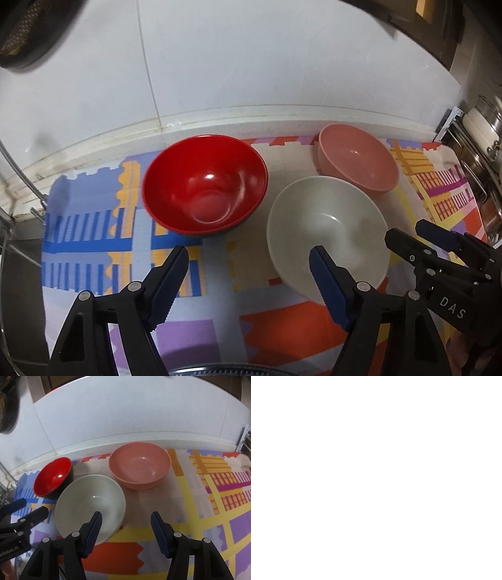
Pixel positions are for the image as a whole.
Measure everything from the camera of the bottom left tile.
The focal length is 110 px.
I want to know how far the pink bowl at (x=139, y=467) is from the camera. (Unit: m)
Approximately 0.243 m.
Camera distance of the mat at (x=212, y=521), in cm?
Roughly 15.0 cm from the viewpoint.
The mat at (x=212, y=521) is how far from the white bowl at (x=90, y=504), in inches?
Roughly 10.1 in.
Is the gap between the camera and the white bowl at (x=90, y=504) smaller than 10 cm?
no
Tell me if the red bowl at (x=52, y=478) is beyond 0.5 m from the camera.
no
